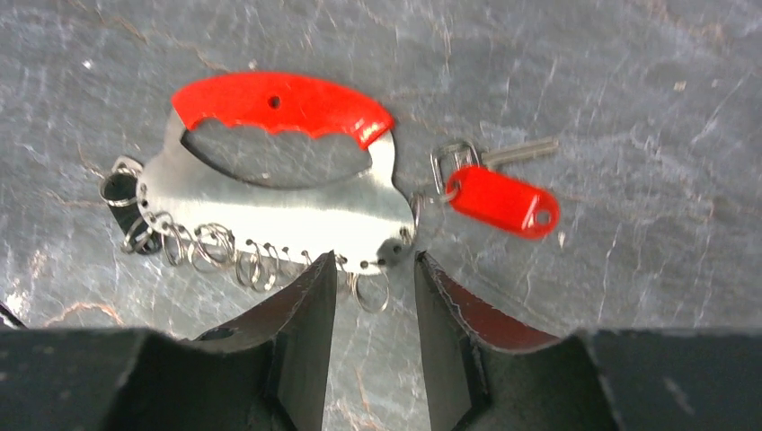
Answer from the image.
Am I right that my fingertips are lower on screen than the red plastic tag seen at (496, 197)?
Yes
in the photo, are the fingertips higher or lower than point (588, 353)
Higher
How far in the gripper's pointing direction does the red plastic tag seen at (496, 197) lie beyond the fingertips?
3 centimeters
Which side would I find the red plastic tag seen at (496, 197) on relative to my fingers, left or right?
Right
